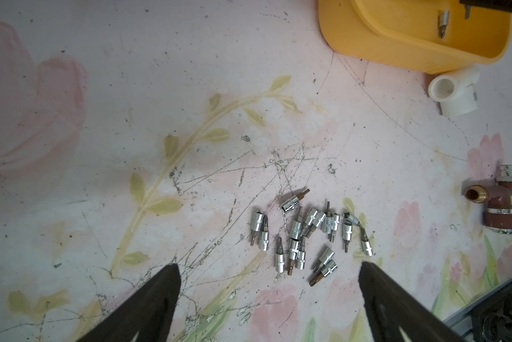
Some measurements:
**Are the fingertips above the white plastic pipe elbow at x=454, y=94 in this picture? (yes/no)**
No

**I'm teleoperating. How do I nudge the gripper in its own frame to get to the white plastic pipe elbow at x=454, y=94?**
Right: 9.6 inches / up: 2.1 inches / forward: 8.0 inches

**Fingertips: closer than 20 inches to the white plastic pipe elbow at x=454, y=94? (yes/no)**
Yes

